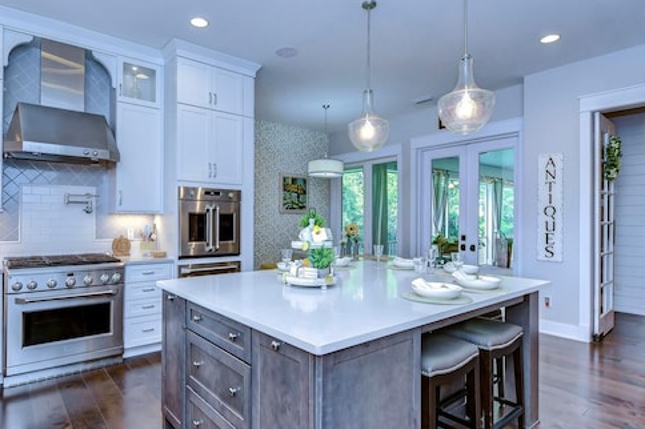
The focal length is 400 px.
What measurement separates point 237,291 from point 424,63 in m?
3.25

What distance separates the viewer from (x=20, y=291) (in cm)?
285

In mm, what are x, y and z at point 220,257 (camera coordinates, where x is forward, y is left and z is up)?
(3998, 1052, -439)

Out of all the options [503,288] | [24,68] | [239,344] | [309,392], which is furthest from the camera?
[24,68]

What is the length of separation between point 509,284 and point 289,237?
4672 millimetres

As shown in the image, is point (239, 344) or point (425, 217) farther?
point (425, 217)

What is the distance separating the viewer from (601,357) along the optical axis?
12.7 feet

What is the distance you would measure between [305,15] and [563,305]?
3906mm

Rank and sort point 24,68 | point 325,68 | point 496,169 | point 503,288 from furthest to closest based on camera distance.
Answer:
1. point 496,169
2. point 325,68
3. point 24,68
4. point 503,288

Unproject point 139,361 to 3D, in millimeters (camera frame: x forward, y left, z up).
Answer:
(3445, 1639, -1309)

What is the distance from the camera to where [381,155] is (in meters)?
6.56

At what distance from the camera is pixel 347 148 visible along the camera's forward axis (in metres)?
7.15

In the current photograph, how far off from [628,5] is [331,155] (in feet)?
15.6

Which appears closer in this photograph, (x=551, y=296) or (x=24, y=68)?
(x=24, y=68)

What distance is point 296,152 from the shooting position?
6992 mm

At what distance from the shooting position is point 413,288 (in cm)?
209

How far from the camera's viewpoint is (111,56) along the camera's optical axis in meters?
3.56

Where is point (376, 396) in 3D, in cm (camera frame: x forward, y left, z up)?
(158, -20, -69)

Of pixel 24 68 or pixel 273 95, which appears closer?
pixel 24 68

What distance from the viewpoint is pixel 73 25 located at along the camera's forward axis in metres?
3.22

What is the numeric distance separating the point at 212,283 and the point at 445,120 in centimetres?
189

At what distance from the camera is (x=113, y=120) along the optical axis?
3.67 meters

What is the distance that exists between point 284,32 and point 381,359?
2901 millimetres
